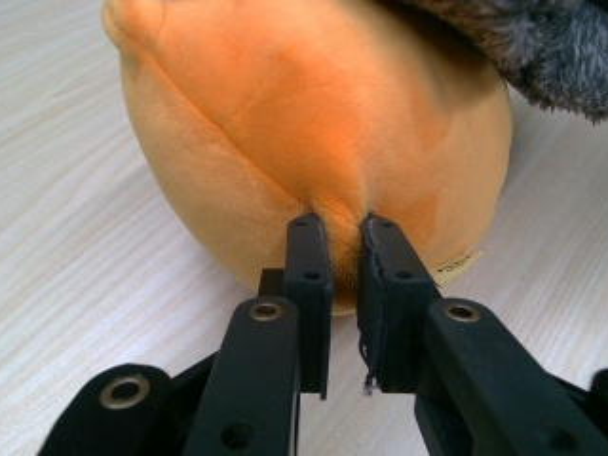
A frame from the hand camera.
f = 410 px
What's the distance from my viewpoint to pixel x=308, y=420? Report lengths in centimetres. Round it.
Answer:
Roughly 15 centimetres
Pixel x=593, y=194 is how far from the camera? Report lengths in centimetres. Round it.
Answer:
Roughly 21 centimetres
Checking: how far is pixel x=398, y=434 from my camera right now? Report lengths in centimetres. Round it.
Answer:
Roughly 15 centimetres
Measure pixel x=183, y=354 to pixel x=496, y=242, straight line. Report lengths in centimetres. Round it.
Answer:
Roughly 15 centimetres
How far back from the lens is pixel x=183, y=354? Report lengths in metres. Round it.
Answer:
Roughly 0.17 metres
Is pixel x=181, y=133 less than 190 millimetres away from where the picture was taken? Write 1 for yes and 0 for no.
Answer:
1
